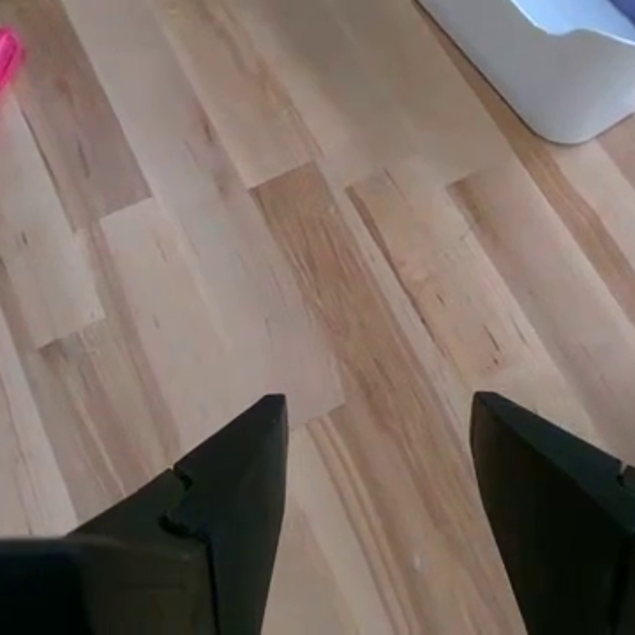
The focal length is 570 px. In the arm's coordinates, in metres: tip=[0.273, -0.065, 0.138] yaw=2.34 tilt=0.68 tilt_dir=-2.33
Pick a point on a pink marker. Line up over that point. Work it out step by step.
Pink marker: pixel (0, 55)
Going straight down, the gripper lands at: (367, 466)
Offset right in the image ≈ -0.192 m
Offset up in the image ≈ 0.211 m
Image right, in the arm's axes = (cos(yaw), sin(yaw)) = (cos(2.34), sin(2.34)) = (-0.696, 0.718)
Image up, in the arm's axes = (-sin(yaw), cos(yaw)) = (-0.718, -0.696)
Move = offset right × image right + offset up × image up = -0.192 × (-0.696, 0.718) + 0.211 × (-0.718, -0.696) = (-0.018, -0.285) m
New position = tip + move = (0.273, -0.065) + (-0.018, -0.285) = (0.255, -0.350) m
Distance to move = √((-0.018)² + (-0.285)²) = 0.286 m
Lined up to begin with (within 0.02 m)? 0.286 ≥ 0.02, so no
